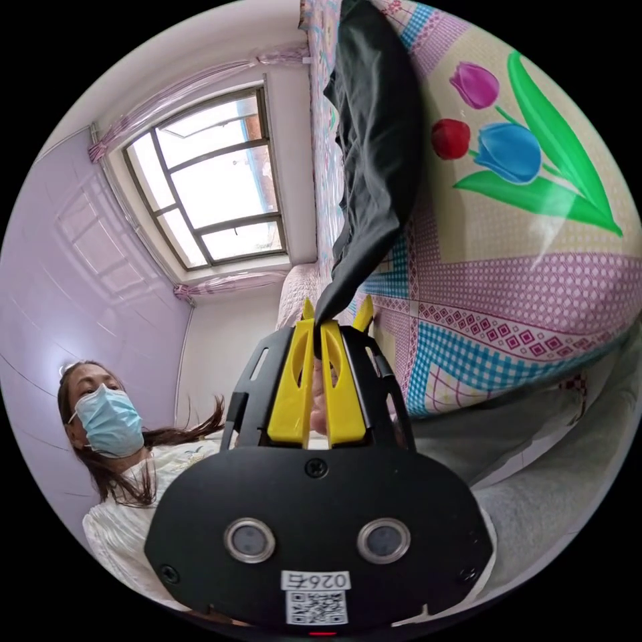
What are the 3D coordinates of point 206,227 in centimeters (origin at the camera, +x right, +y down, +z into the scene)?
(-168.9, -145.8, 227.9)

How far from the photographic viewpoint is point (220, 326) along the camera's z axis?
3047mm

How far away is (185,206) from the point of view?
191.5 centimetres

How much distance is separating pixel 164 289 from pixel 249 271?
1.513 meters

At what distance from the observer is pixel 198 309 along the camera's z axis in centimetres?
319.2

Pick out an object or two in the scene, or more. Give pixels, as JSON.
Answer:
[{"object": "black long sleeve", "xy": [374, 133]}, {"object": "window", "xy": [215, 194]}, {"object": "tulip-printed bed cover", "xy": [536, 253]}]

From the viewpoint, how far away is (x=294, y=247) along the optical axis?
256.0cm

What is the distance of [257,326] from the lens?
119.65 inches

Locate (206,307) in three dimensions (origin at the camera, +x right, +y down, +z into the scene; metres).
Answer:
(-2.165, -0.353, 3.200)

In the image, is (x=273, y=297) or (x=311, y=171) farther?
(x=273, y=297)

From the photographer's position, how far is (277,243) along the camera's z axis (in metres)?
2.791

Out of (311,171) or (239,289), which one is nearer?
(311,171)

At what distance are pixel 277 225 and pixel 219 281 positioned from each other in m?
1.315

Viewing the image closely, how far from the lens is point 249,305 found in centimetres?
318.7

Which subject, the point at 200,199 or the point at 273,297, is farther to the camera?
the point at 273,297

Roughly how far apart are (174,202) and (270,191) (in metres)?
1.410

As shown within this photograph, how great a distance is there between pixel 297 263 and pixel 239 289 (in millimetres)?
1069

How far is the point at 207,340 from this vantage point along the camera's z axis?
116.24 inches
